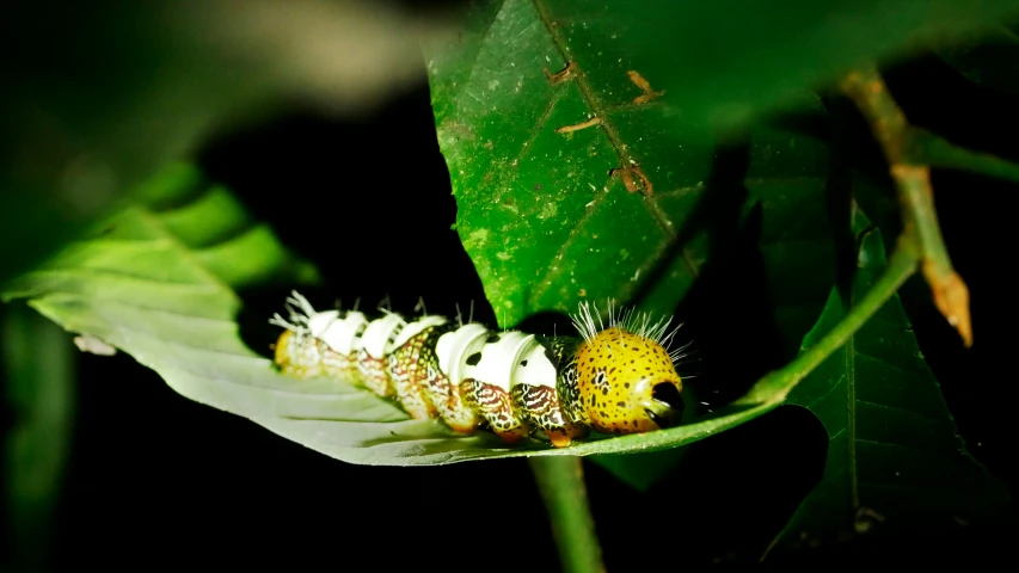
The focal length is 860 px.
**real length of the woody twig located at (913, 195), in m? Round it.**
0.04

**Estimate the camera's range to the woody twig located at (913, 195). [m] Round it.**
0.11

